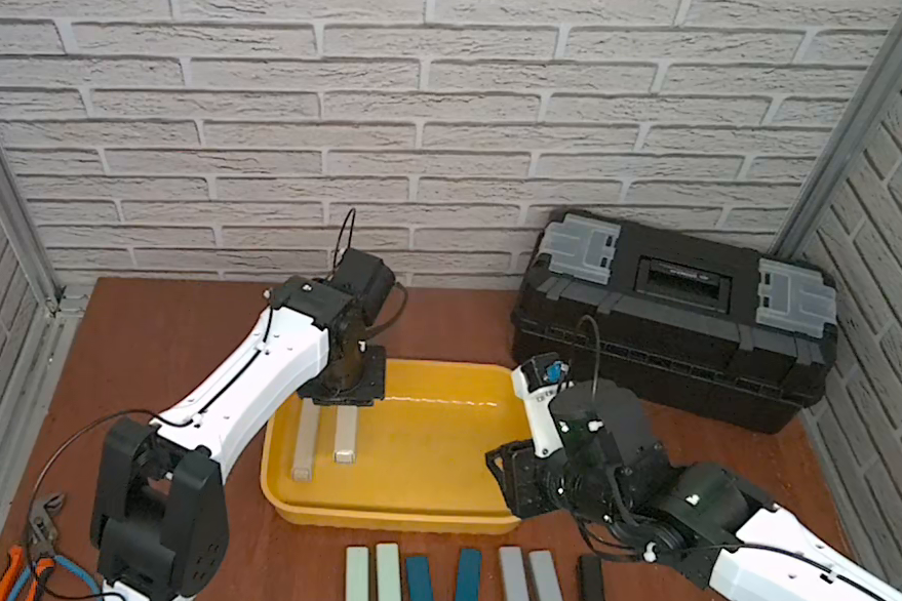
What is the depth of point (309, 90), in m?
0.997
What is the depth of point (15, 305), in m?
1.177
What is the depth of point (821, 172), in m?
1.061
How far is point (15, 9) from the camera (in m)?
0.914
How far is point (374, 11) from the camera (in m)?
0.913
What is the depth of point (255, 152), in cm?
107.8
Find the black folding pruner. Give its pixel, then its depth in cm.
(591, 569), 90.1 cm
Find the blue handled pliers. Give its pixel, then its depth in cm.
(40, 527), 94.6 cm
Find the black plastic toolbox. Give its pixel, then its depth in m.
(678, 321), 0.976 m
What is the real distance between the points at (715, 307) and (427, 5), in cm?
53.3
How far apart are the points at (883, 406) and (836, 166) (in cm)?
34.0
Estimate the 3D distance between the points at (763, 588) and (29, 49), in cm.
100.4
